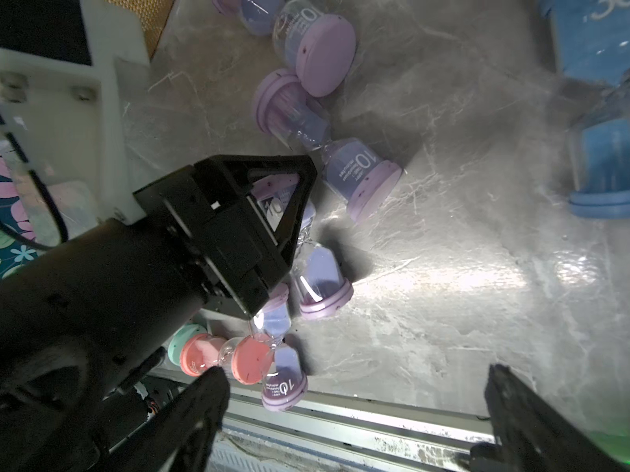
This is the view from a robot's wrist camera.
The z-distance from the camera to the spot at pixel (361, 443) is 255 millimeters.
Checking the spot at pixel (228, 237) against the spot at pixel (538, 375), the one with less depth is the spot at pixel (228, 237).
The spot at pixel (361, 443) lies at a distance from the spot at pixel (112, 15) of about 329 millimeters.
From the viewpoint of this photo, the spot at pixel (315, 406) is 278 millimeters away.
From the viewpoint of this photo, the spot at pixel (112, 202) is 130 millimeters away.
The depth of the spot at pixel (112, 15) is 115 millimeters.
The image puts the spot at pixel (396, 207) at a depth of 184 millimeters.
